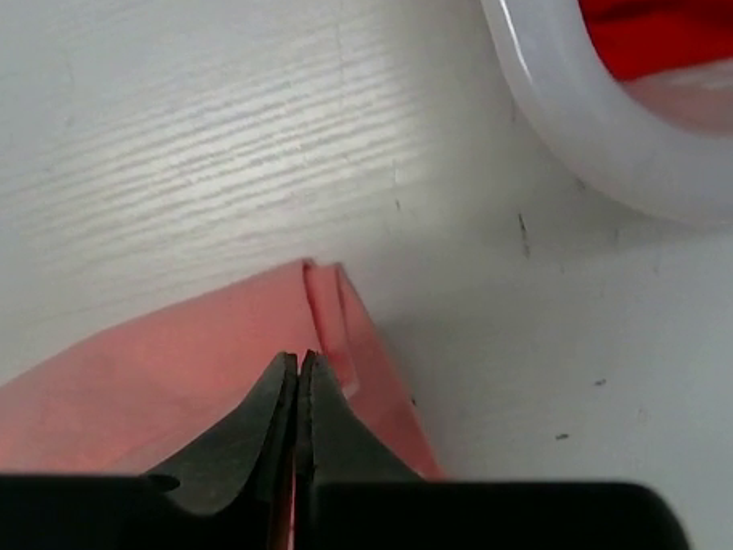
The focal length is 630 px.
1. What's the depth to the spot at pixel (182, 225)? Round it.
Around 8 inches
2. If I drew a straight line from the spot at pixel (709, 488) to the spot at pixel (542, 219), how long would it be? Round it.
Around 4 inches
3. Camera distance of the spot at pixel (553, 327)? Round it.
Around 8 inches
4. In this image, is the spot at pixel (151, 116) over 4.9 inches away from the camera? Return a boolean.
True
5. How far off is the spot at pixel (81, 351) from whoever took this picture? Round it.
Around 8 inches
